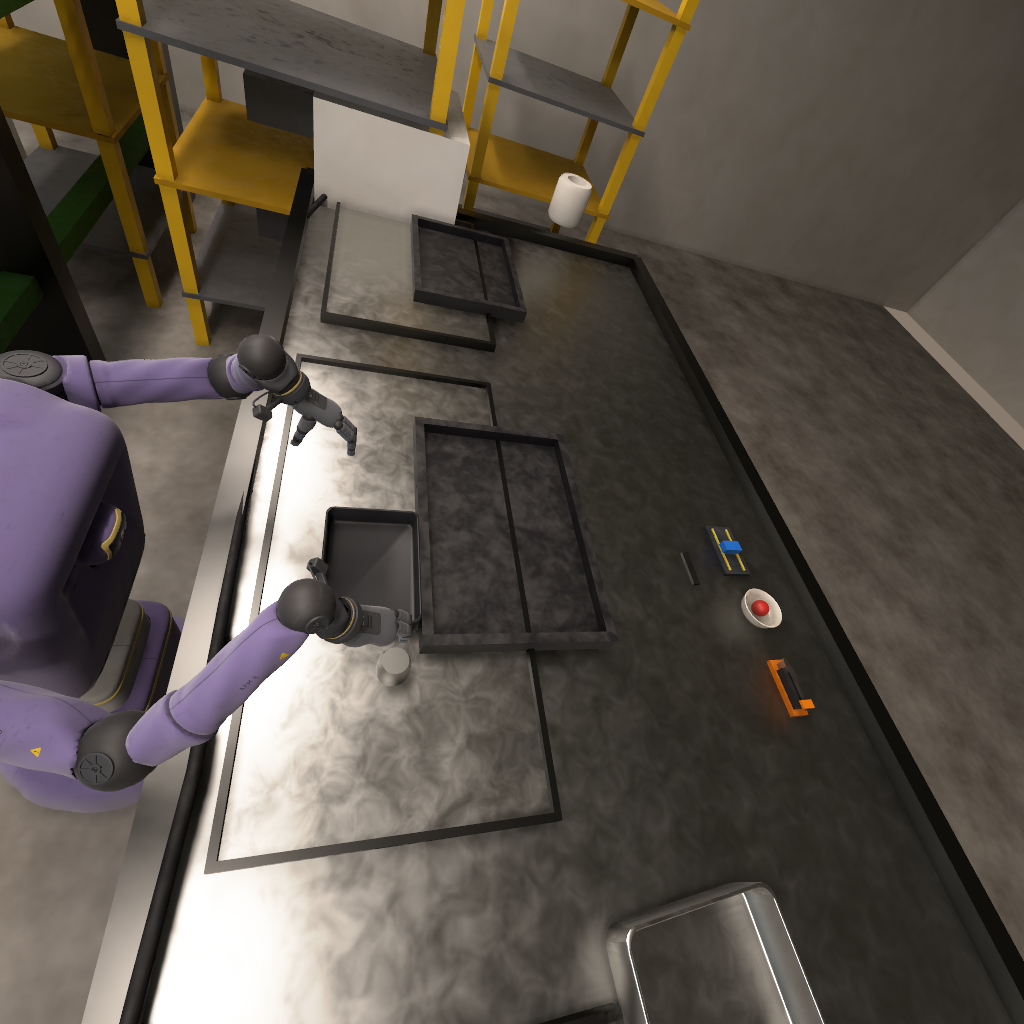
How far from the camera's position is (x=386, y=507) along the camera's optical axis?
4.241 ft

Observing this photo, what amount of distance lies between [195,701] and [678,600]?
1.206m

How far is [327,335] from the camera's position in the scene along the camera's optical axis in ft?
5.395

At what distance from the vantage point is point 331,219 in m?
2.079

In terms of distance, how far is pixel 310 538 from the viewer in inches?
46.31

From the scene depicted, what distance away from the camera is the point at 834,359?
16.423 feet

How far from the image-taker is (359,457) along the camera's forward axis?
1362 mm

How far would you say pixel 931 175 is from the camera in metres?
5.239

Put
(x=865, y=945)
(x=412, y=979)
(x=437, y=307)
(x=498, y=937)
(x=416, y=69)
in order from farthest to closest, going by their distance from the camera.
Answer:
(x=416, y=69), (x=437, y=307), (x=865, y=945), (x=498, y=937), (x=412, y=979)

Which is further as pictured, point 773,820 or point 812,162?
point 812,162

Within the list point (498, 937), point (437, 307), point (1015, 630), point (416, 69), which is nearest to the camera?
point (498, 937)

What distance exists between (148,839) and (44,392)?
0.742 metres

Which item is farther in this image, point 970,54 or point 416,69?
point 970,54

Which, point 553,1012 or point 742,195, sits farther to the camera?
point 742,195

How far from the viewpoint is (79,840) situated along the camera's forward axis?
1.379 meters

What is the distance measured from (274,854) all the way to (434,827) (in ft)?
0.885

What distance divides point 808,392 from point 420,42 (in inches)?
169.96

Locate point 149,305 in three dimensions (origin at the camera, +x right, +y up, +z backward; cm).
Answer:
(-194.5, 110.8, -262.4)

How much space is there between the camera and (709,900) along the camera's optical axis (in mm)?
913

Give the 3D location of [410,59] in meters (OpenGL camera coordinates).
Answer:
(-0.481, 2.144, -2.316)

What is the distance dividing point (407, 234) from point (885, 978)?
2.761m

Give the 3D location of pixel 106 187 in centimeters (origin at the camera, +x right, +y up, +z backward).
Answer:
(-193.9, 155.1, -233.7)

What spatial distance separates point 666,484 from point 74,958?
2.127 metres
